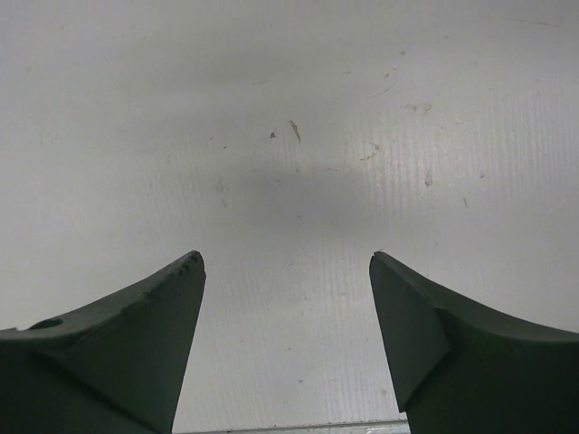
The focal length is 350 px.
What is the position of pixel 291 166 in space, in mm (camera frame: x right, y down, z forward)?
(1, -37, 249)

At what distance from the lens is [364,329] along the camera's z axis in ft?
0.869

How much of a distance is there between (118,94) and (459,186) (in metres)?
0.249

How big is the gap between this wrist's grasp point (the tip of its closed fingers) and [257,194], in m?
0.113

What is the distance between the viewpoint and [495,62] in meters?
0.226

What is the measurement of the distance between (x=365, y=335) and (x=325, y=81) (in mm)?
186

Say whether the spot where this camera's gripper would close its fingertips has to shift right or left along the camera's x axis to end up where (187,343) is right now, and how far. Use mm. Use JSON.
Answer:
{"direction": "left", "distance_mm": 36}

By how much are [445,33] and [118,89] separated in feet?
0.742

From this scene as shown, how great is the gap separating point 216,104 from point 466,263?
0.209m

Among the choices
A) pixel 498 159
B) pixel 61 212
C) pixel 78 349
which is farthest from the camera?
pixel 61 212

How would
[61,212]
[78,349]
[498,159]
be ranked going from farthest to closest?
1. [61,212]
2. [498,159]
3. [78,349]

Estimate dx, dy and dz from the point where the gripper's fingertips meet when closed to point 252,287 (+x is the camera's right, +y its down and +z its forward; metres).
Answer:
(-0.027, 0.034, 0.117)

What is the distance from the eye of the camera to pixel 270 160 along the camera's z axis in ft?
0.817

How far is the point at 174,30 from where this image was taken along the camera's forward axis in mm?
240

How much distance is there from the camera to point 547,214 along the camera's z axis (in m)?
0.239

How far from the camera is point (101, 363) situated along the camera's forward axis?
0.229 ft

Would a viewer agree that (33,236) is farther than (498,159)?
Yes

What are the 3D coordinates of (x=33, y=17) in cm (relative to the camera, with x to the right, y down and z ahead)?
(-18.1, -14.2, 24.6)

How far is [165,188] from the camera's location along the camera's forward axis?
25.9cm

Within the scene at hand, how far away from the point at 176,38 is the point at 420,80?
16.7 cm

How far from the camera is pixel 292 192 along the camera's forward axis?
252mm

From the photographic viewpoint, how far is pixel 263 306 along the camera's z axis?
0.268m

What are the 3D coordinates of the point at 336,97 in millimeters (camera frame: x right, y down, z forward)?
(31, -83, 238)

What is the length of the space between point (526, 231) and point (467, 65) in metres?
0.120

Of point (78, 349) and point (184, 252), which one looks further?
point (184, 252)

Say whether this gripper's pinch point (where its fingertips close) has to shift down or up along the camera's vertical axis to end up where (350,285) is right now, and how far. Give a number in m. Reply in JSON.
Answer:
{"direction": "down", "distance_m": 0.031}

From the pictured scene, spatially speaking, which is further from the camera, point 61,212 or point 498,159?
point 61,212
